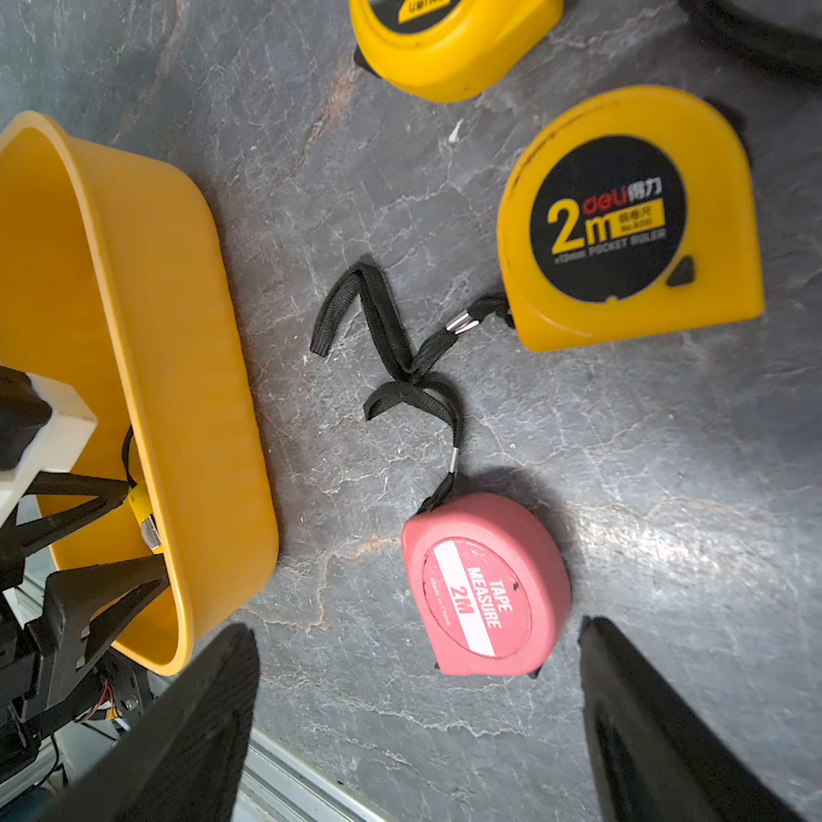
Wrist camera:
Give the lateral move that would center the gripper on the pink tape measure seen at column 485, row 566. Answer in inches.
0.9 inches to the right
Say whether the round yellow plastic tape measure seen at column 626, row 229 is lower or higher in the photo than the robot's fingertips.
higher
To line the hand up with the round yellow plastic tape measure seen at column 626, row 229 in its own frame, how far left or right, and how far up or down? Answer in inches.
1.9 inches to the right / 2.8 inches up
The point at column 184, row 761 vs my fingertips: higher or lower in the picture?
lower
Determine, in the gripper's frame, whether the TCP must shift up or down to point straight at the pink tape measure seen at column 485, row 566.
down
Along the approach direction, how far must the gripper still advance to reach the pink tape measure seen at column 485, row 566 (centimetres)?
approx. 5.5 centimetres
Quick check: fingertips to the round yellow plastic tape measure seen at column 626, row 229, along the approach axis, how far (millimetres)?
approx. 51 millimetres
